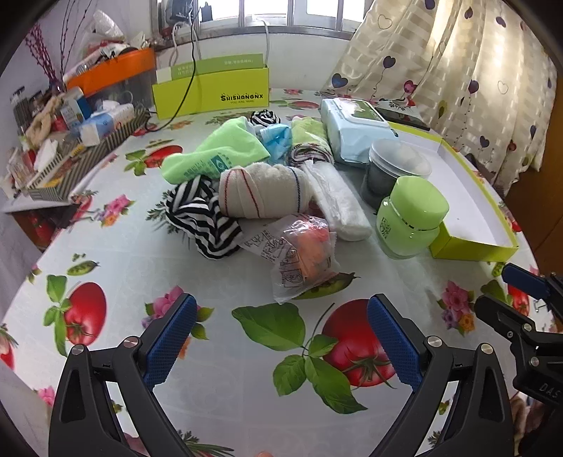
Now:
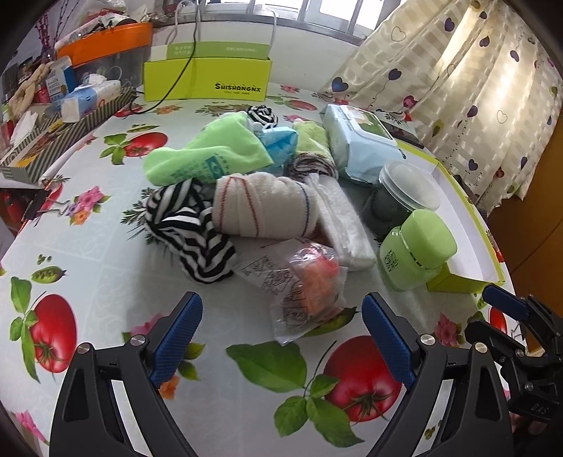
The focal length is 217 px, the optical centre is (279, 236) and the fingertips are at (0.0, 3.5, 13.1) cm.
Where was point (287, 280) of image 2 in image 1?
[282, 246]
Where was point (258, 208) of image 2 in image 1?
[255, 191]
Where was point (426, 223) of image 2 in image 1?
[413, 188]
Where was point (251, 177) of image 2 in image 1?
[249, 167]
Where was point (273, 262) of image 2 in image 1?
[272, 234]
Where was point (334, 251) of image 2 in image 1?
[326, 220]
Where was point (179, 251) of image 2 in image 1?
[194, 235]
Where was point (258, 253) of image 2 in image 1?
[260, 229]
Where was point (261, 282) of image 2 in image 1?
[261, 251]
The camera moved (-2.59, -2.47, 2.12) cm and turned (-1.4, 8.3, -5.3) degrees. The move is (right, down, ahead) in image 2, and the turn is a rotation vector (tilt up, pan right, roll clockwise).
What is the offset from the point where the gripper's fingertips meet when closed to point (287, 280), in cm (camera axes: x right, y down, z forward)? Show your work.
In image 1: (282, 246)
Lens distortion: small
Without the rotation = (282, 246) rotated by (1.4, -8.3, 5.3) degrees = (250, 240)
Parallax in y = 240 - 280 = -40 px
Pixels from centre = 240 - 236 = 4 px
Depth = (focal length * move down - pixels from centre * move ahead) / parallax = (217 * (-2.47) - 4 * 2.12) / (-40) = (-535.99 - 8.48) / (-40) = -544.47 / (-40) = 13.6 cm
Right of the camera = (x - centre x) * depth / focal length = (287 - 279) * 13.6 / 217 = 0.5 cm
Down from the camera = (y - centre y) * depth / focal length = (280 - 236) * 13.6 / 217 = 2.8 cm
From the fingertips = (right, down, depth) - fingertips = (0.5, 2.8, 13.6) - (0.0, 3.5, 13.1) = (0.5, -0.7, 0.5) cm
Between the fingers? maybe
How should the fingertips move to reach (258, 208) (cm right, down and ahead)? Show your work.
In image 1: (255, 191)
Lens distortion: small
Without the rotation = (255, 191) rotated by (1.4, -8.3, 5.3) degrees = (227, 181)
Parallax in x = 227 - 258 = -31 px
Pixels from centre = 227 - 279 = -52 px
Depth = (focal length * move right - pixels from centre * move ahead) / parallax = (217 * (-2.59) - (-52) * 2.12) / (-31) = (-562.03 - (-110.24)) / (-31) = -451.79 / (-31) = 14.6 cm
Right of the camera = (x - centre x) * depth / focal length = (258 - 279) * 14.6 / 217 = -1.4 cm
Down from the camera = (y - centre y) * depth / focal length = (208 - 236) * 14.6 / 217 = -1.9 cm
From the fingertips = (right, down, depth) - fingertips = (-1.4, -1.9, 14.6) - (0.0, 3.5, 13.1) = (-1.4, -5.4, 1.5) cm
Between the fingers? no
